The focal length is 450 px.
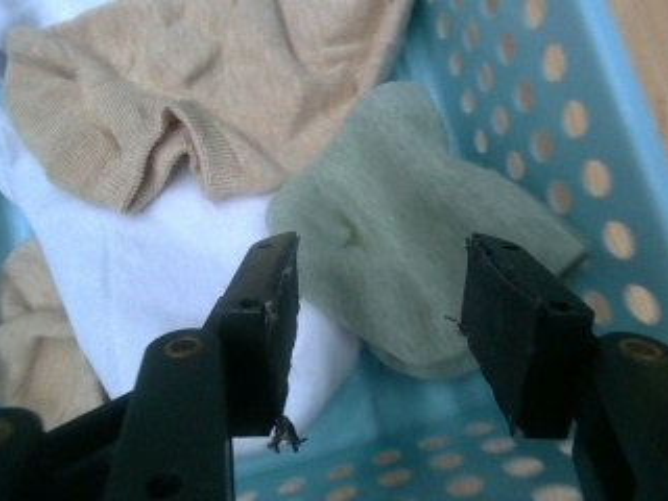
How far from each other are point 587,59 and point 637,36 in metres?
0.122

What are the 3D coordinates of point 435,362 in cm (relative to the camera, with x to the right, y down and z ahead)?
(2.8, 3.1, 12.4)

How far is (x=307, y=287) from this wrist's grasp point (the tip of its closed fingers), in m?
0.028

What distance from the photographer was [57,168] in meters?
0.148

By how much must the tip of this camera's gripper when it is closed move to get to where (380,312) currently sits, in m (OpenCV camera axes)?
(0.004, 0.009, 0.017)

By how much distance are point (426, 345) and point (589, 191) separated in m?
0.056

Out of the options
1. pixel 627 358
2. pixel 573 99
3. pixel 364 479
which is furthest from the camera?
pixel 364 479

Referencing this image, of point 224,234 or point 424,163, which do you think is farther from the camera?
point 224,234

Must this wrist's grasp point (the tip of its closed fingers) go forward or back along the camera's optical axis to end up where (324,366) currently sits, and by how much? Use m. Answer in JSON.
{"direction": "forward", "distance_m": 0.024}

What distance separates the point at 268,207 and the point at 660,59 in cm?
17.2

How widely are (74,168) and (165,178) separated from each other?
30mm

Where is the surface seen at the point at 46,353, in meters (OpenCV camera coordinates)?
(-0.098, 0.035, 0.154)

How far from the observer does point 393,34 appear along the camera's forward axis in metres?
0.154

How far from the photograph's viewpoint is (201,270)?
149mm

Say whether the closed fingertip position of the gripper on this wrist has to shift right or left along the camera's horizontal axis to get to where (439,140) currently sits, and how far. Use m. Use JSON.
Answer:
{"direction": "right", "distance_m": 0.021}

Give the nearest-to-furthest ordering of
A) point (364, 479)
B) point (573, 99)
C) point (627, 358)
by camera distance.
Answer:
point (627, 358) → point (573, 99) → point (364, 479)

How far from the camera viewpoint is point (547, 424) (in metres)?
0.075

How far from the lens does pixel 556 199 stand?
120 mm

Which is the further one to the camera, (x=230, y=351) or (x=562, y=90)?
(x=562, y=90)

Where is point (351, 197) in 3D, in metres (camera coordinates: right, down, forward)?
(0.006, -0.017, 0.141)

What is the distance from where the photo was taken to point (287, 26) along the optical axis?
0.553 ft

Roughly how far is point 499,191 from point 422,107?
38 millimetres

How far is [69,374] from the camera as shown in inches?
5.99

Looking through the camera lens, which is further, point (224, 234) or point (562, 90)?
point (224, 234)

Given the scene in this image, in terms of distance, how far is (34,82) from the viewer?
6.08 inches

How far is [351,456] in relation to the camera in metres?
0.144

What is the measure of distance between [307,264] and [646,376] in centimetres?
9.1
